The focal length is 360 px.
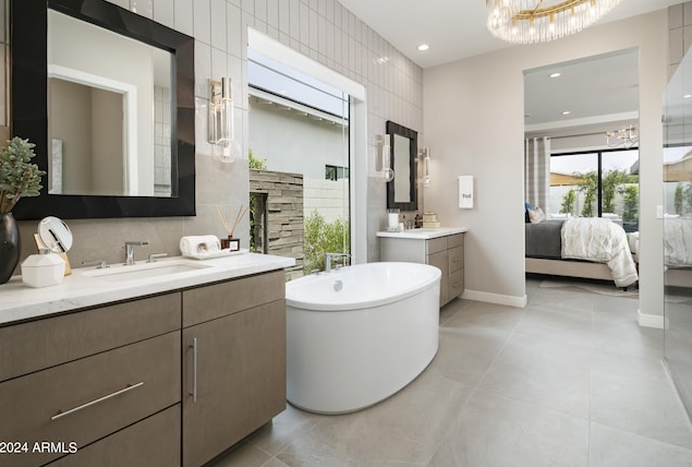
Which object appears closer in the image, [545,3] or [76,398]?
[76,398]

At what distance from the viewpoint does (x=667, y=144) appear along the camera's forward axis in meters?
2.31

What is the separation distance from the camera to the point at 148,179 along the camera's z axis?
1835 millimetres

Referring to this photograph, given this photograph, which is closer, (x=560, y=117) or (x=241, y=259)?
(x=241, y=259)

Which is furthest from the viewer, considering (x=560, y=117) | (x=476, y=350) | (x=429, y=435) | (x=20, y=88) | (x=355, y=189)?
(x=560, y=117)

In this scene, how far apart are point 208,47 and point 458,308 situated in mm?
3400

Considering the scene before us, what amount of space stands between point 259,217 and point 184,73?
1113 millimetres

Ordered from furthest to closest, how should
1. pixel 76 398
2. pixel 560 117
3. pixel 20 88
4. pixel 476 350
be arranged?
pixel 560 117
pixel 476 350
pixel 20 88
pixel 76 398

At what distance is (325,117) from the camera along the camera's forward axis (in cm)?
331

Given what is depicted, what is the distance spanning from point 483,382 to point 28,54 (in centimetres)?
285

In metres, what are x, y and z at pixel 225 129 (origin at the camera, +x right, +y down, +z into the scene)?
(-0.70, -0.60, 2.08)

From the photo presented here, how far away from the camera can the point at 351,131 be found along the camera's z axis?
3.55 meters

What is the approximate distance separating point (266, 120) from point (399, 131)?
1.78 metres

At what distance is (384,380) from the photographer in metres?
2.07

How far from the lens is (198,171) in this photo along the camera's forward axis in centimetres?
205

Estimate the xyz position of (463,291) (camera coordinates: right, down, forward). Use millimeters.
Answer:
(1436, 711, 4377)

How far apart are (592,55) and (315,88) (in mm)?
2800

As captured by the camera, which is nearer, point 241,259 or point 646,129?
point 241,259

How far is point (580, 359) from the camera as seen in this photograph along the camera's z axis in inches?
103

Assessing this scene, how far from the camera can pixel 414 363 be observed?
233 cm

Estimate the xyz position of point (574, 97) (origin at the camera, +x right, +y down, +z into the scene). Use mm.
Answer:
(3722, -2207, 5830)

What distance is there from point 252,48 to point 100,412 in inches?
87.0

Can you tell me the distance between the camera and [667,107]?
240 centimetres
